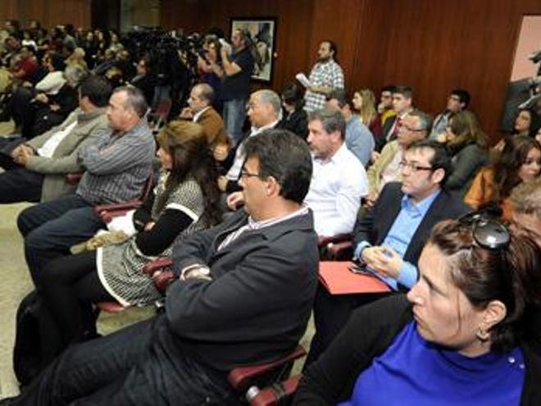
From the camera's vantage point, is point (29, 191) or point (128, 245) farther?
point (29, 191)

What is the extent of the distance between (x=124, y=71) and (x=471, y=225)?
7.11m

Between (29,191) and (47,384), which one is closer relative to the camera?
(47,384)

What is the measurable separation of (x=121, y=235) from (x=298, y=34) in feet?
21.2

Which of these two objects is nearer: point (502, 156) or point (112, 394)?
point (112, 394)

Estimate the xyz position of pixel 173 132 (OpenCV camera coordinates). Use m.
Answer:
(-0.42, -0.31, 2.17)

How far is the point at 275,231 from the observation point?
143 centimetres

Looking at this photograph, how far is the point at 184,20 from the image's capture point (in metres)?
11.1

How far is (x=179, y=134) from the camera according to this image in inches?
84.8

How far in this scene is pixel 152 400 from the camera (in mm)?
1388

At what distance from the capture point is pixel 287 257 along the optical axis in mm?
1332

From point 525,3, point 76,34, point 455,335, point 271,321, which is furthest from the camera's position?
point 76,34

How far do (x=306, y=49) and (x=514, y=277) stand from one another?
7284 millimetres

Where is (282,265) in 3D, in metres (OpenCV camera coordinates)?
(0.03, 0.17, 1.32)

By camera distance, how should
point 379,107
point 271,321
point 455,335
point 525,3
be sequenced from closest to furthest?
1. point 455,335
2. point 271,321
3. point 525,3
4. point 379,107

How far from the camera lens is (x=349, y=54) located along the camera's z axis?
6338mm

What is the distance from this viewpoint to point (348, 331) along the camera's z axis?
1.17 m

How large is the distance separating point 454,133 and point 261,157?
276cm

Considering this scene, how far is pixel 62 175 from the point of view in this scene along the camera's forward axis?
301 centimetres

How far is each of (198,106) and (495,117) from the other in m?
3.02

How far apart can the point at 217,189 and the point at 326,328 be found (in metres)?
0.74

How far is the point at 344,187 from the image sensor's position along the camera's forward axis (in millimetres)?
2593

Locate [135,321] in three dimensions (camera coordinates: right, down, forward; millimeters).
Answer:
(-689, 608, 2565)
